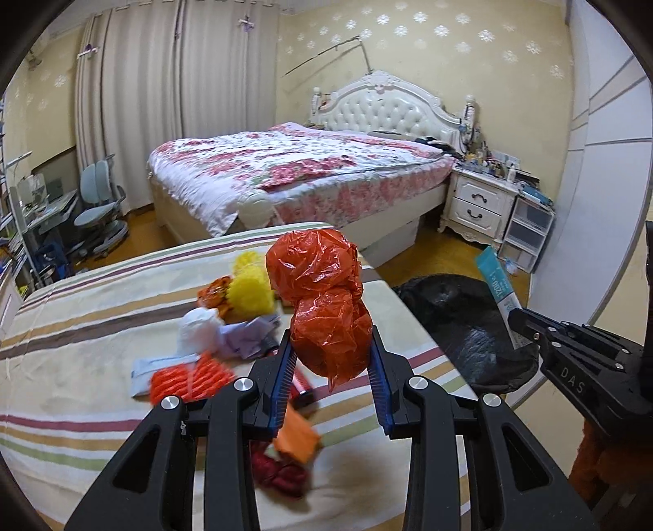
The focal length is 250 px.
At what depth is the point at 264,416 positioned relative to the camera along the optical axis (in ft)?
0.213

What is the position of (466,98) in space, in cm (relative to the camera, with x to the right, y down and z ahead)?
(117.1, -150.8, 151.1)

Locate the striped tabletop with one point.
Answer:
(102, 306)

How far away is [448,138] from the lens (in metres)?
1.804

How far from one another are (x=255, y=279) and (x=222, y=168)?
788mm

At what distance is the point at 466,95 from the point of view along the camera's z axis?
154.3 centimetres

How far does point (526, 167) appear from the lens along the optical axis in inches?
58.37

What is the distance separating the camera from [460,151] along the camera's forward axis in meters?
1.778

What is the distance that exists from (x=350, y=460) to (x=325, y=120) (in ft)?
10.340

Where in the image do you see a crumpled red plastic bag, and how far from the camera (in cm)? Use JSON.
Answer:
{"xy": [323, 302], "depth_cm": 10.1}

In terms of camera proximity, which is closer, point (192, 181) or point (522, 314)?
point (522, 314)

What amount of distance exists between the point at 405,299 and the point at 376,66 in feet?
8.931

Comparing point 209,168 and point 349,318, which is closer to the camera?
point 349,318

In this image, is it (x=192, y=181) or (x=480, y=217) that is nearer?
(x=192, y=181)

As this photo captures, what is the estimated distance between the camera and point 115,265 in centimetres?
34.0

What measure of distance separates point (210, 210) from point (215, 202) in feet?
0.091

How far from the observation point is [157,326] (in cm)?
24.2

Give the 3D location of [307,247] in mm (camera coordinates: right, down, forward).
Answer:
(-10, -12, 112)

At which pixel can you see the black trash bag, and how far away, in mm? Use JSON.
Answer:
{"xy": [461, 323], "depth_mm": 464}

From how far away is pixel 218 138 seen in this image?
1.830 metres
